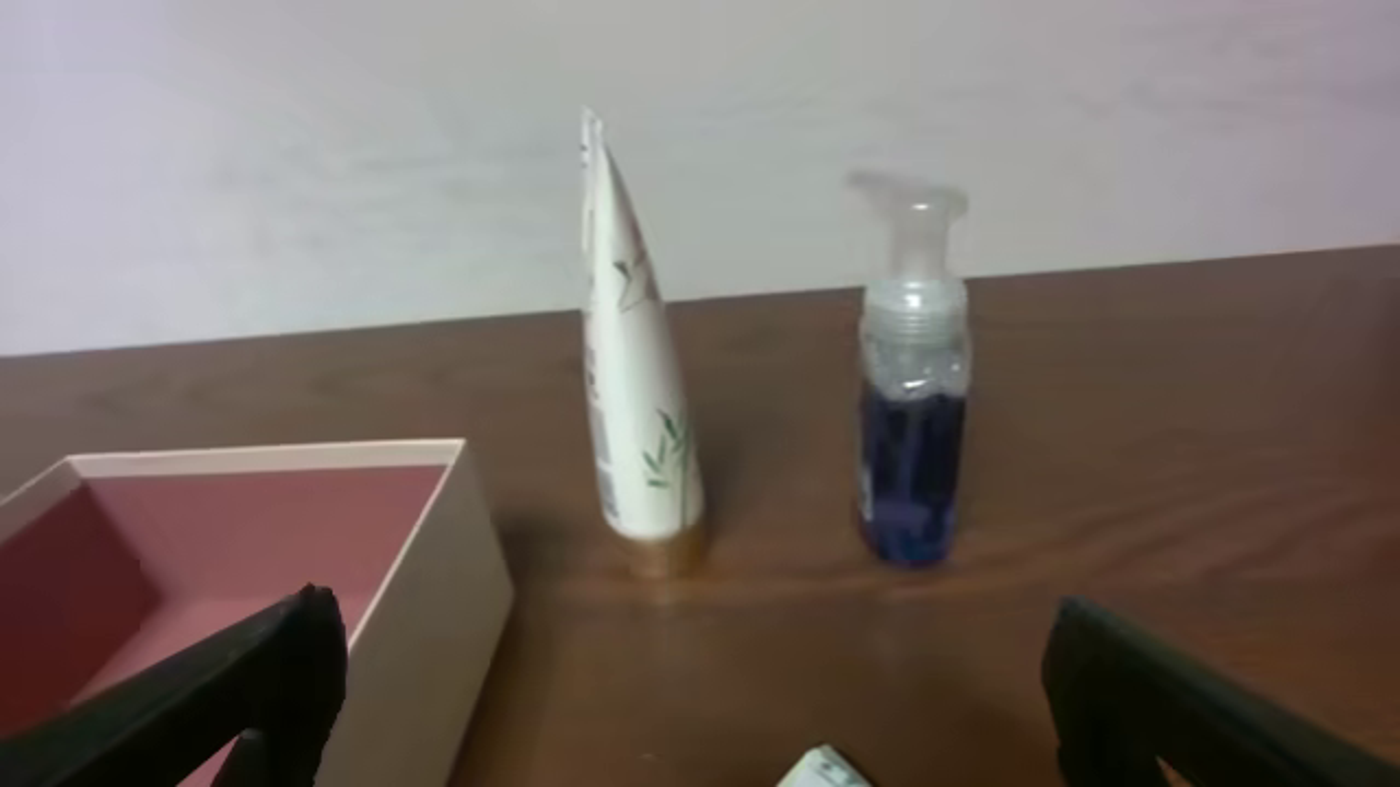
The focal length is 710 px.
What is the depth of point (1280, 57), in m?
0.50
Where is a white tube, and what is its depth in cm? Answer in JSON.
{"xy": [639, 418], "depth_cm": 29.6}
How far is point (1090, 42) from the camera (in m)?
0.50
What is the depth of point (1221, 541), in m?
0.33
